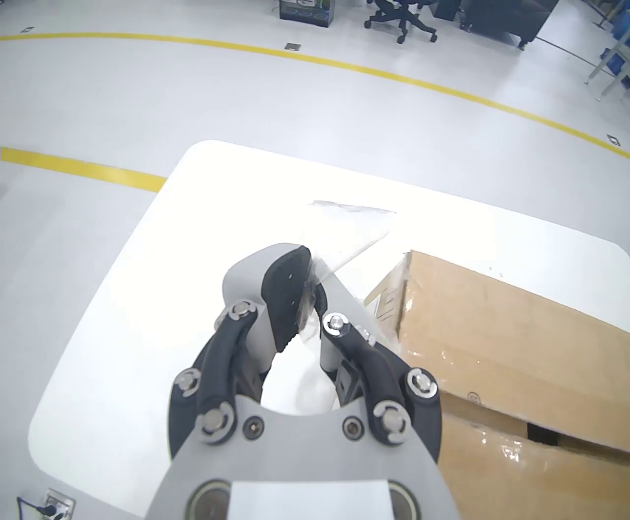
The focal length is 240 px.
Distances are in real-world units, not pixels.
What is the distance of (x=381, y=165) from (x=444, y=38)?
1982mm

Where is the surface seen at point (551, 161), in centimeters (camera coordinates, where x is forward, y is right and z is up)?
(150.4, 171.3, 70.0)

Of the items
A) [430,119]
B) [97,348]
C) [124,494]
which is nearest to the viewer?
[124,494]

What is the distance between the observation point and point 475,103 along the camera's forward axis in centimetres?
168.5

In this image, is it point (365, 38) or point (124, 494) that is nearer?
point (124, 494)

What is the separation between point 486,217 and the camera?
44.8 cm

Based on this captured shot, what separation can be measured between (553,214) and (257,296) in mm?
1941

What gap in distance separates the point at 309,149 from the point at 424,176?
0.68 m

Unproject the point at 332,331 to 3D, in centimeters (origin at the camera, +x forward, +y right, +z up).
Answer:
(8.9, 1.0, -2.6)

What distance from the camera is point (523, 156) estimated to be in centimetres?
149.1

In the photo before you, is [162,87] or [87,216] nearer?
[87,216]

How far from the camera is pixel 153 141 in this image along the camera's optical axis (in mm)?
1299

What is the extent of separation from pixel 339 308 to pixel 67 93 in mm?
2427

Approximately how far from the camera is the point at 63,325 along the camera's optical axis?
86.3 cm

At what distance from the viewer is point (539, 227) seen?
44.7 cm

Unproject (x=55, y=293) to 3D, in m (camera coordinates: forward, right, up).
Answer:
(0.909, -1.046, -0.130)

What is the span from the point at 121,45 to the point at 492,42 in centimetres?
351.4

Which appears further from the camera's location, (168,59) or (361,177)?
(168,59)

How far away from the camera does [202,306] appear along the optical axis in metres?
0.35

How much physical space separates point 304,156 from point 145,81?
1292 mm

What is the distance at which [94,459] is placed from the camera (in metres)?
0.26

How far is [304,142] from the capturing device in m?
1.38

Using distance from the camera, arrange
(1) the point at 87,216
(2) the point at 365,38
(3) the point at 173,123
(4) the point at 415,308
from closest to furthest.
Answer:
1. (4) the point at 415,308
2. (1) the point at 87,216
3. (3) the point at 173,123
4. (2) the point at 365,38
